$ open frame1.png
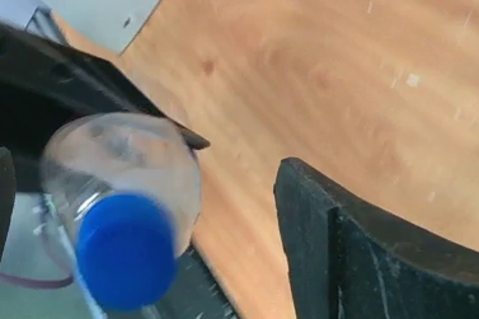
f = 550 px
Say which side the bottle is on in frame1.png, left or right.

left

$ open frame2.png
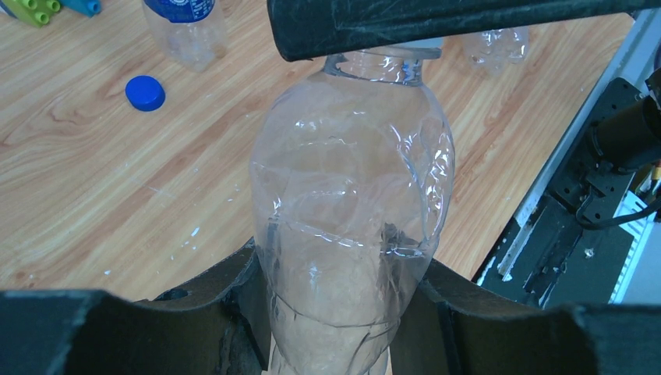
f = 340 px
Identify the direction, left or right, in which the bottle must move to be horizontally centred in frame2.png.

right

